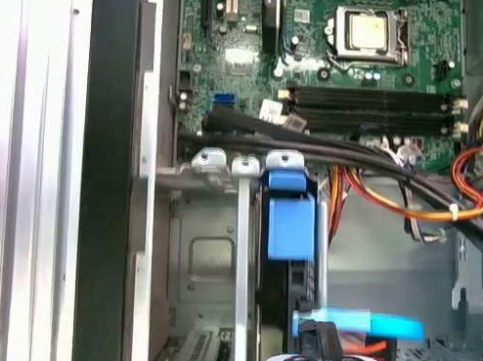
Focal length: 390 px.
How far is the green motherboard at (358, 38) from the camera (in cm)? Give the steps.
True size ≈ 24.6 cm
Edges: (180, 38), (461, 38)
Apparent size = 461 - 180 = 281 px
Distance = focal length · true size / apparent size = 390 · 24.6 / 281 = 34.1 cm
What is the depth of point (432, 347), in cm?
32.3
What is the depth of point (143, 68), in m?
0.16
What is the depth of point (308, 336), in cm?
14.6
